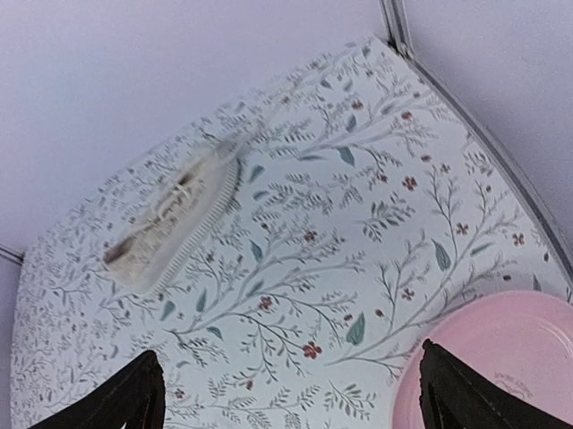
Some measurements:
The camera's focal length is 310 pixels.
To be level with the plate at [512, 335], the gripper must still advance 3 inches.
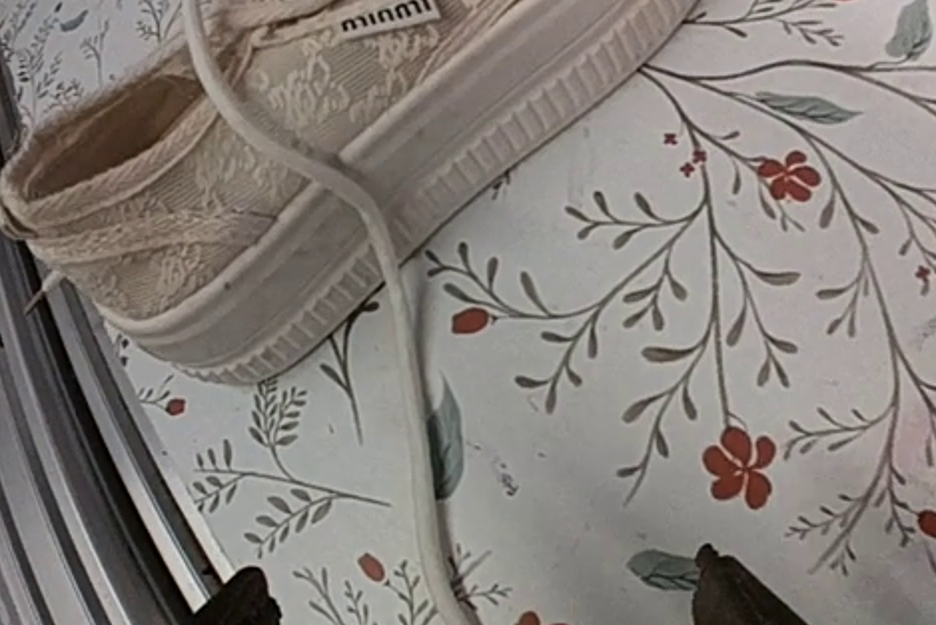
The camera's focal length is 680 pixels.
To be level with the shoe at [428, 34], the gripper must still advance 4 inches.
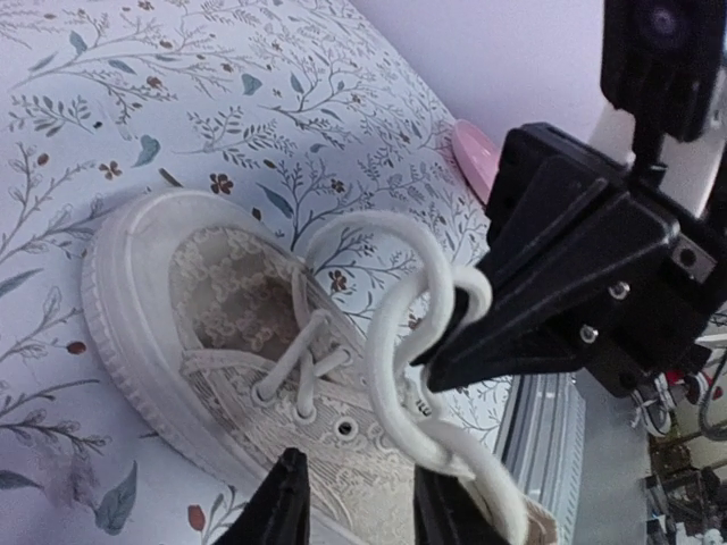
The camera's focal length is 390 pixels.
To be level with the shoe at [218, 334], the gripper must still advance 2 inches.
